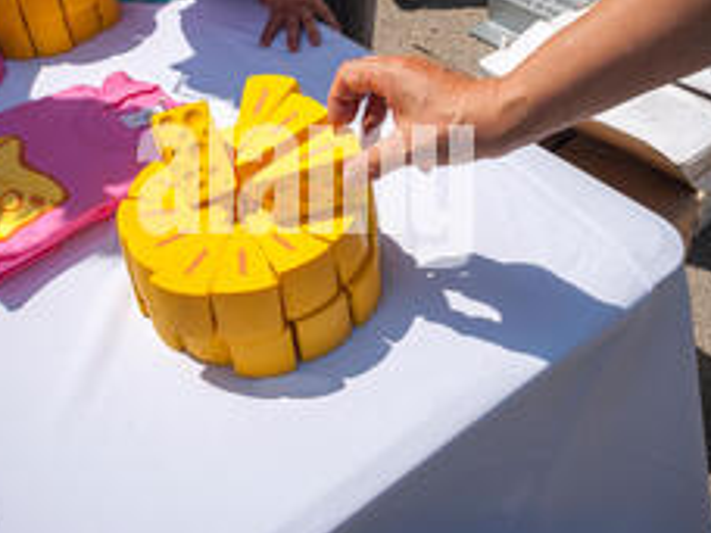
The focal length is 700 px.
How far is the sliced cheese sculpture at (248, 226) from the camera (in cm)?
76.7
